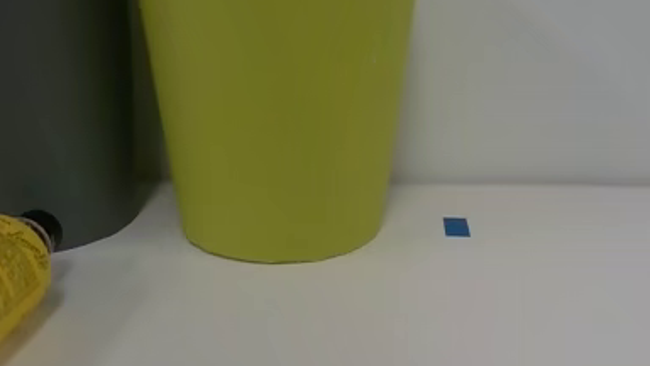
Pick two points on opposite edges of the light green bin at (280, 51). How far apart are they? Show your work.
Physical span: about 16.3 cm
Edges: (154, 72), (403, 72)
Apparent span = 403 - 154 = 249 px
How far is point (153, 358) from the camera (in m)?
0.357
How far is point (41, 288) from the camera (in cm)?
37.8
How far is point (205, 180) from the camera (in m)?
0.442
